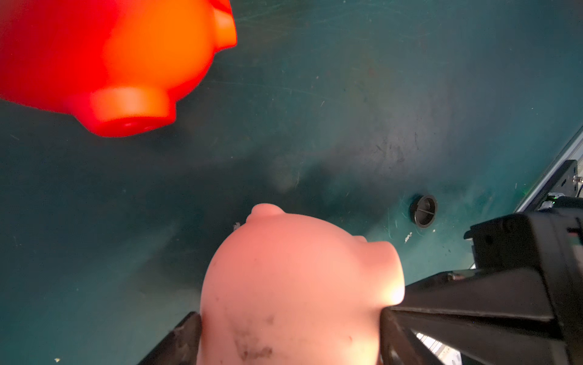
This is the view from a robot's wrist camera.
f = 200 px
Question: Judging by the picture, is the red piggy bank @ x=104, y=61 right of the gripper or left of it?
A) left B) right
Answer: A)

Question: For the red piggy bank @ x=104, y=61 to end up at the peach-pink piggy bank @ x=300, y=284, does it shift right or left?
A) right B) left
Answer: A)

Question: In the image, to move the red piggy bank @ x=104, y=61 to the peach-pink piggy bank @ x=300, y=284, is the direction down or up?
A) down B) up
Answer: A)

